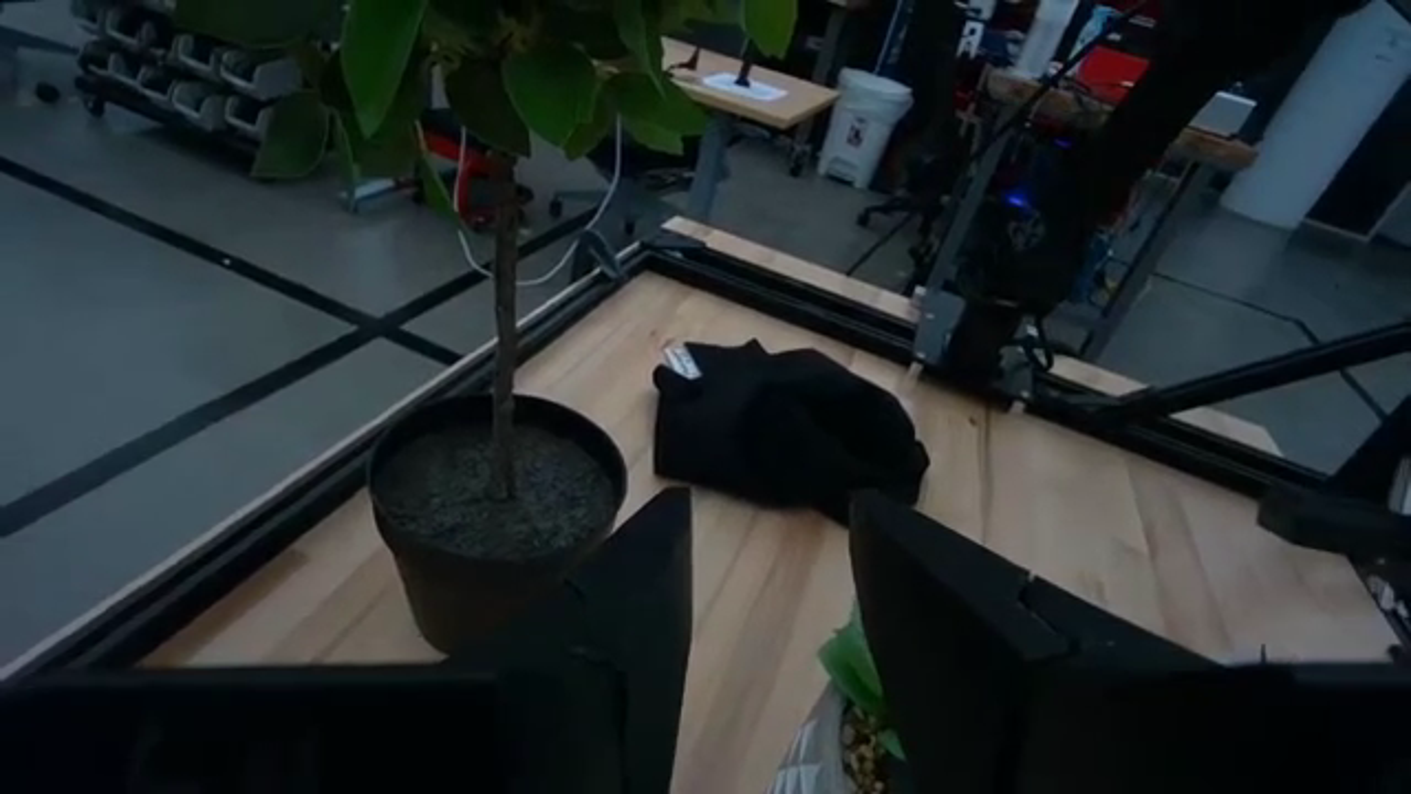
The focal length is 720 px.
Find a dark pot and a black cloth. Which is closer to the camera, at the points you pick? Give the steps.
Dark pot: at (468, 594), depth ≈ 31.5 cm
Black cloth: at (785, 433), depth ≈ 50.6 cm
Depths: 31.5 < 50.6
Closer to the camera: dark pot
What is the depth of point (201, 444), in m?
1.638
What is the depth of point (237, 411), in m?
1.751
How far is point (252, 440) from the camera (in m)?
1.685
